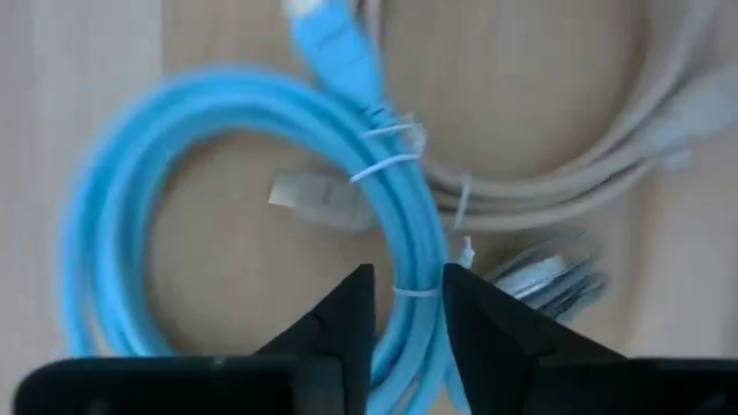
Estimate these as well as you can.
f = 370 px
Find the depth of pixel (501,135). ~5.6 in.
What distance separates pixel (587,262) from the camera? ~5.8 in.
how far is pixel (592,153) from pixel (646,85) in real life ~1.3 in.
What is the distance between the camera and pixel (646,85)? ~5.3 in.
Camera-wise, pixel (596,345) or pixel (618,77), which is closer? Pixel (596,345).
